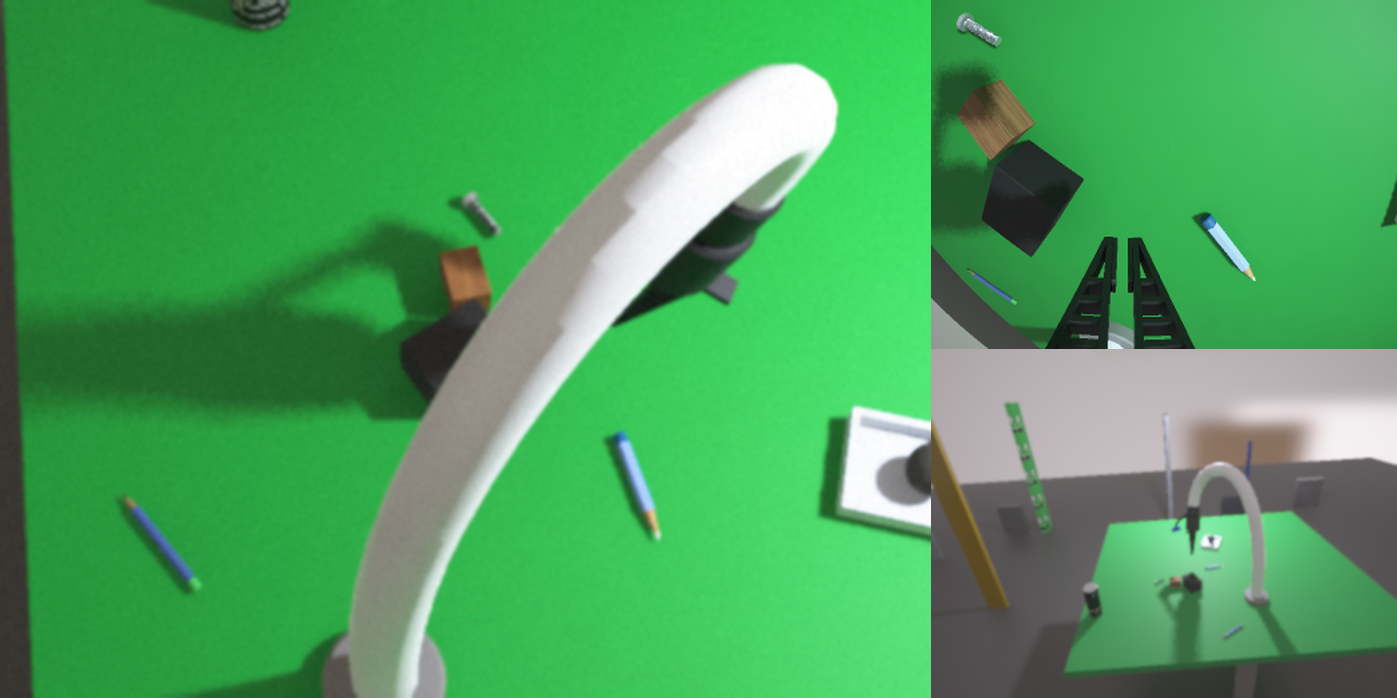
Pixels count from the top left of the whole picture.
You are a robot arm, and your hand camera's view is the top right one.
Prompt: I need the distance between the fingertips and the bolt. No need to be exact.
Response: 20 cm

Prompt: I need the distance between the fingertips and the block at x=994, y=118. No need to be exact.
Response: 13 cm

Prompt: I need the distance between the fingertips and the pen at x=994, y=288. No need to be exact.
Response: 38 cm

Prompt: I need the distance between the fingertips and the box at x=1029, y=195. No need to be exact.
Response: 10 cm

